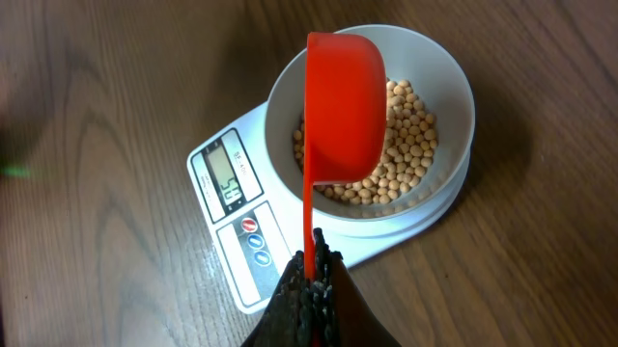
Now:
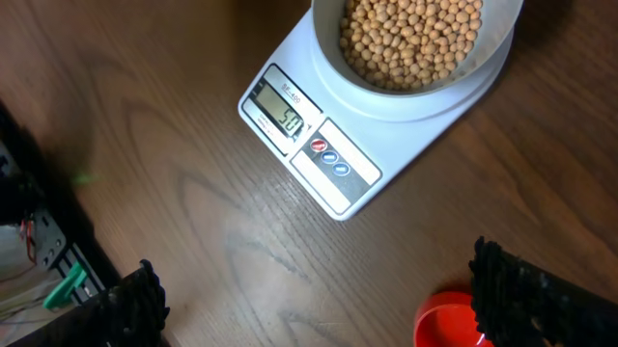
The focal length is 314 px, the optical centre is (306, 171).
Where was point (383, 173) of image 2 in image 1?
hidden
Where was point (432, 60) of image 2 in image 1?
[376, 182]
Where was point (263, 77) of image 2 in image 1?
[220, 138]
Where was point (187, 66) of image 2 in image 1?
[160, 100]
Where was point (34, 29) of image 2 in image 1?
[37, 15]
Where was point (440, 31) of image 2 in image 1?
[392, 157]
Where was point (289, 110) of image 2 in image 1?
[233, 179]
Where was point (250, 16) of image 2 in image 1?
[234, 76]
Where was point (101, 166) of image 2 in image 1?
[37, 166]
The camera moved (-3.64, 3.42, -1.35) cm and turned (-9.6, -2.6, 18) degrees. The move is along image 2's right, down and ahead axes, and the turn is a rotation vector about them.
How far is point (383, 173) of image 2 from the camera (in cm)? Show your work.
Match in image 1: hidden, so can't triangulate
Depth by eye ≈ 25.3 cm
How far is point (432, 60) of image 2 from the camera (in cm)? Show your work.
Match in image 1: (376, 182)
Lens distortion: small
Corrected for the turn = (376, 182) rotated by (9.6, 2.6, -18) degrees = (384, 105)
Parallax in x = 384 - 432 = -48 px
Pixels from centre = 384 - 306 = 78 px
Depth = (focal length × move right - pixels from centre × move ahead) / parallax = (314 × (-3.64) - 78 × (-1.35)) / (-48) = (-1142.96 - (-105.3)) / (-48) = -1037.66 / (-48) = 21.6 cm
